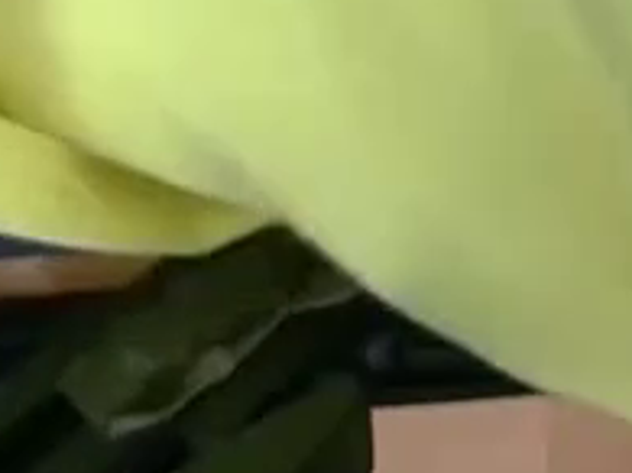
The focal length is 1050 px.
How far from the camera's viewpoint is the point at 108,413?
12.5cm

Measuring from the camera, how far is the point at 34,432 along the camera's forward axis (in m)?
0.127

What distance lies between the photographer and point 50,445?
126 millimetres

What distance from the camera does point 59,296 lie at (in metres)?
0.204

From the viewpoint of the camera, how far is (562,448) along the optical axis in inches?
9.80

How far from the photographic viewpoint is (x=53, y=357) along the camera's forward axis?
0.435ft

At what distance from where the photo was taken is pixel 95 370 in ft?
0.422

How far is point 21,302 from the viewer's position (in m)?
0.205
